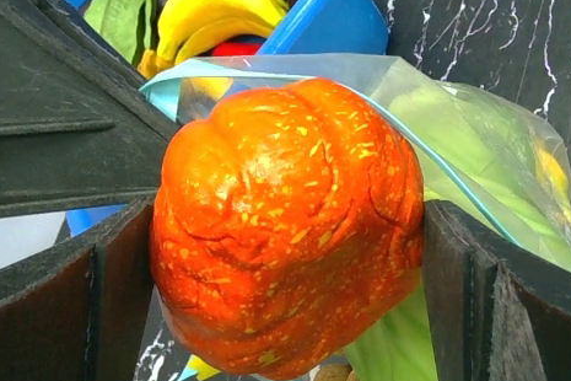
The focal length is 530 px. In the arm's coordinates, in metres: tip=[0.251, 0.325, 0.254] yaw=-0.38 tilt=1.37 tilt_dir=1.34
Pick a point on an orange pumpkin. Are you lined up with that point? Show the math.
Orange pumpkin: at (287, 224)
Where the gripper would land if lowered straight down: (292, 210)
Error right in the picture: about 0.019 m
Error up in the picture: about -0.014 m
Picture right, in the arm's axes = (cos(yaw), sin(yaw)) = (cos(-0.38), sin(-0.38)) = (0.929, -0.371)
Picture up, in the arm's axes = (-sin(yaw), cos(yaw)) = (0.371, 0.929)
Move = error right * picture right + error up * picture up = 0.019 * (0.929, -0.371) + (-0.014) * (0.371, 0.929) = (0.012, -0.020) m
New position = tip + move = (0.251, 0.325) + (0.012, -0.020) = (0.263, 0.305) m
Distance to move = sqrt(0.012^2 + (-0.020)^2) = 0.023 m
Lined up (within 0.02 m)? 0.023 >= 0.02, so no
